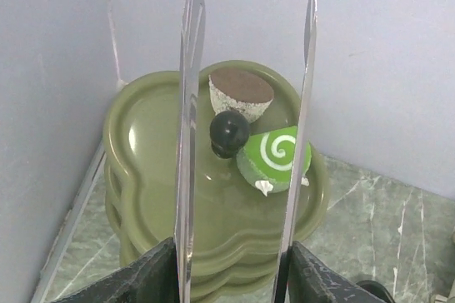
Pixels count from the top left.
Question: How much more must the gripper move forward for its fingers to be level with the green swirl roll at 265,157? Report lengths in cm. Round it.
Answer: About 13 centimeters, forward only.

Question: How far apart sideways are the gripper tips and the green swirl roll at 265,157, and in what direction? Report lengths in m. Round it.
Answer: From here, 0.02 meters right.

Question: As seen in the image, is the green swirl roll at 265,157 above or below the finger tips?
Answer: In the image, the green swirl roll at 265,157 is above the finger tips.

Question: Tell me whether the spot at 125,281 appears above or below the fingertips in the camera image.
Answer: In the camera image, the spot at 125,281 is below the fingertips.

